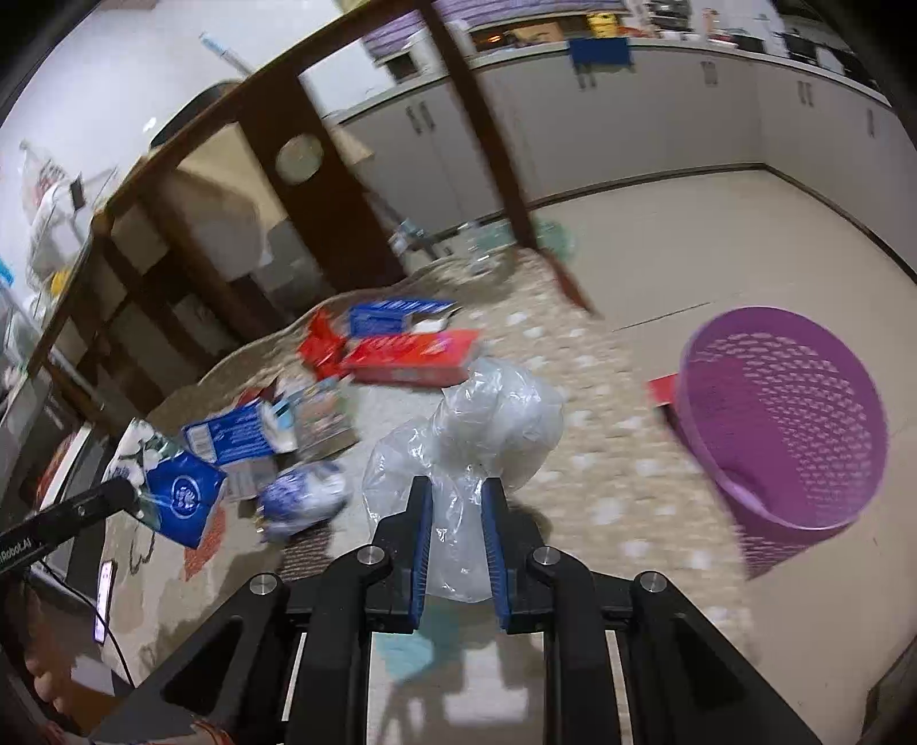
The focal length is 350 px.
will need to grip the red plastic wrapper at pixel <437, 360>, how wide is it 4.5 centimeters
How far away from the viewer does the red plastic wrapper at pixel <437, 360> sit? 27.0 centimeters
